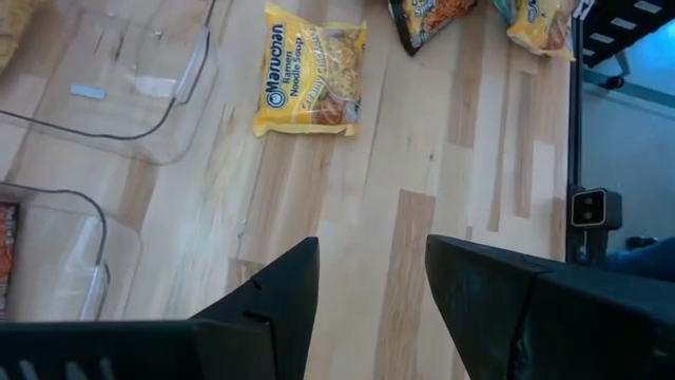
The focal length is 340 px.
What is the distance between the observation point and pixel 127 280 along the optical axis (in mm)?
330

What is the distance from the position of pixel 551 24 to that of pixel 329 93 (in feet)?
1.07

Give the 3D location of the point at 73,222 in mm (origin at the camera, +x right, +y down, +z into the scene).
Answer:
(-262, 28, 331)

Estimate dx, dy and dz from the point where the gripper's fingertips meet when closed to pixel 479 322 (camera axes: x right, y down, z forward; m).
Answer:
(0.020, 0.009, -0.036)

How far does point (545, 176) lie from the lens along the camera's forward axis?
0.45m

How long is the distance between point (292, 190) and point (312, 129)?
7.2 cm

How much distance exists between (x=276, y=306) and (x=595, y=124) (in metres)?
1.84

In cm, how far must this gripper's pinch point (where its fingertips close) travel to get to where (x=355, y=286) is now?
27.6

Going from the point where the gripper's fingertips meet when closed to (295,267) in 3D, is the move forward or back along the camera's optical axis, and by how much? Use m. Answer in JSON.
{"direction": "back", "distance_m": 0.030}

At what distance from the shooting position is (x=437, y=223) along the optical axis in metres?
0.41

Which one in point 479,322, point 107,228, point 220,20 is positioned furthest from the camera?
point 220,20

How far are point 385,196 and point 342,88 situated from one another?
0.13 meters

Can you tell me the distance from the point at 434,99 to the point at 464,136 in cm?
6.2

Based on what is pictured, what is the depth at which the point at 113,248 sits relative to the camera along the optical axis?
0.33 metres

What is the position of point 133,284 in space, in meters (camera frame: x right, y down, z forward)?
(-0.202, 0.089, 0.331)

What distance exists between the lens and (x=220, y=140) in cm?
37.7

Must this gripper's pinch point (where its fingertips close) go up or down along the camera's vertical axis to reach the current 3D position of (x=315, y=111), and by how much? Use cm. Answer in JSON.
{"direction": "up", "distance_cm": 10.8}

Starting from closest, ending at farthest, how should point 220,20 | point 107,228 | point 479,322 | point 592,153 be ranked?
1. point 479,322
2. point 107,228
3. point 220,20
4. point 592,153

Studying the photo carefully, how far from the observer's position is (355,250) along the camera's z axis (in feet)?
1.25

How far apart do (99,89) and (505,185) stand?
1.596 feet

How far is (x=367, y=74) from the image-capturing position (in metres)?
0.43

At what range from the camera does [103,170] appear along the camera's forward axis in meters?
0.35

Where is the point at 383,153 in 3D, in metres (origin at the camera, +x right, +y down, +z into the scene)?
(0.051, -0.048, 0.412)

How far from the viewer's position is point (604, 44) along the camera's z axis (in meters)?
0.68

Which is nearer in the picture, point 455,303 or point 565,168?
point 455,303
